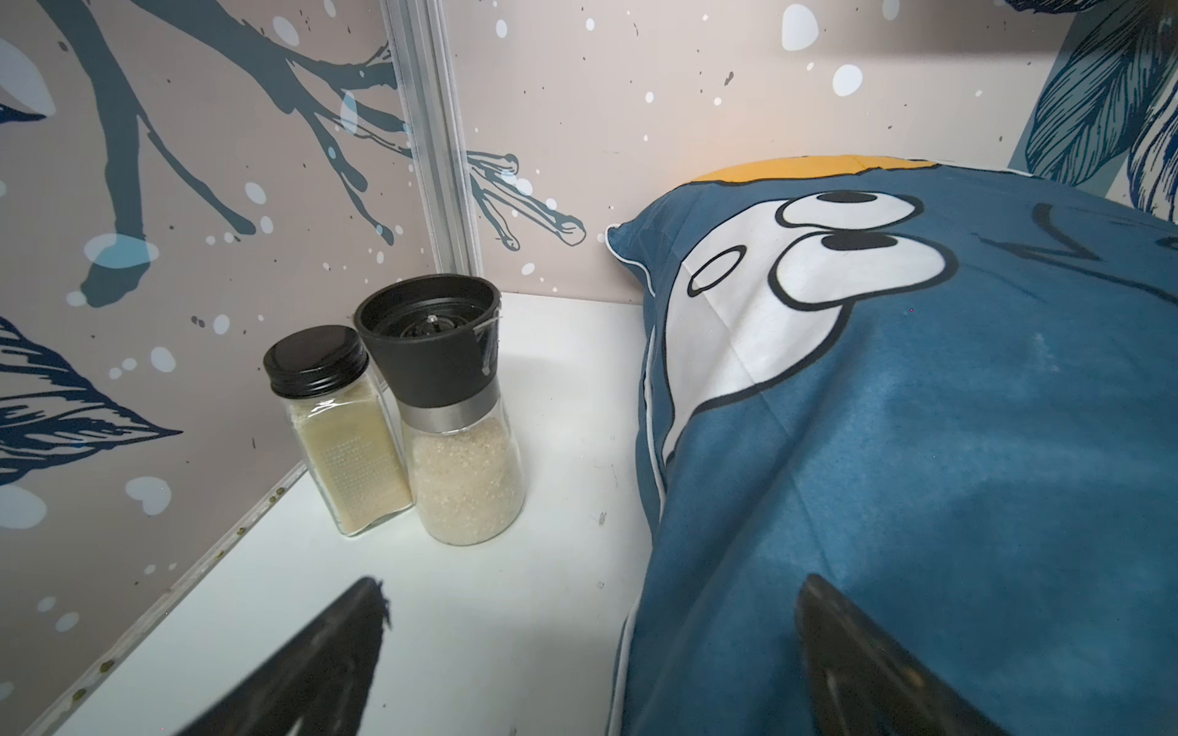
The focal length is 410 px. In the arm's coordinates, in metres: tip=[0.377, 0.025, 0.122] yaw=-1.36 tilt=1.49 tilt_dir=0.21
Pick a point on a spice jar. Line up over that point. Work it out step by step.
Spice jar: pixel (338, 433)
Going straight down, the gripper lands: below the picture
Error right in the picture ≈ -0.120 m
Error up in the picture ≈ 0.099 m
Picture right, in the arm's axes = (cos(yaw), sin(yaw)) = (cos(-1.36), sin(-1.36)) = (0.209, -0.978)
Picture up, in the arm's axes = (-sin(yaw), cos(yaw)) = (0.978, 0.209)
Move = error right × picture right + error up × picture up = -0.120 × (0.209, -0.978) + 0.099 × (0.978, 0.209) = (0.072, 0.138) m
Goal = tip + move = (0.377, 0.025) + (0.072, 0.138) = (0.449, 0.163) m
Length of the move = √(0.072² + 0.138²) = 0.156 m
Lined up before the move (within 0.02 m)? 0.156 ≥ 0.02, so no
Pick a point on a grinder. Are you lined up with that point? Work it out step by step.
Grinder: pixel (453, 414)
Going straight down, the gripper lands: below the picture
Error right in the picture ≈ -0.061 m
Error up in the picture ≈ 0.096 m
Picture right, in the arm's axes = (cos(yaw), sin(yaw)) = (cos(-1.36), sin(-1.36)) = (0.209, -0.978)
Picture up, in the arm's axes = (-sin(yaw), cos(yaw)) = (0.978, 0.209)
Move = error right × picture right + error up × picture up = -0.061 × (0.209, -0.978) + 0.096 × (0.978, 0.209) = (0.081, 0.080) m
Goal = tip + move = (0.377, 0.025) + (0.081, 0.080) = (0.458, 0.105) m
Length of the move = √(0.081² + 0.080²) = 0.114 m
Lined up (within 0.02 m)? 0.114 ≥ 0.02, so no
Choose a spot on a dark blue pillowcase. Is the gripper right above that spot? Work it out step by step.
Dark blue pillowcase: pixel (924, 446)
Going straight down, the gripper lands: below the picture
Error right in the picture ≈ 0.086 m
Error up in the picture ≈ 0.024 m
Picture right, in the arm's axes = (cos(yaw), sin(yaw)) = (cos(-1.36), sin(-1.36)) = (0.209, -0.978)
Picture up, in the arm's axes = (-sin(yaw), cos(yaw)) = (0.978, 0.209)
Move = error right × picture right + error up × picture up = 0.086 × (0.209, -0.978) + 0.024 × (0.978, 0.209) = (0.041, -0.079) m
Goal = tip + move = (0.377, 0.025) + (0.041, -0.079) = (0.418, -0.054) m
Length of the move = √(0.041² + (-0.079)²) = 0.089 m
Lined up (within 0.02 m)? 0.089 ≥ 0.02, so no
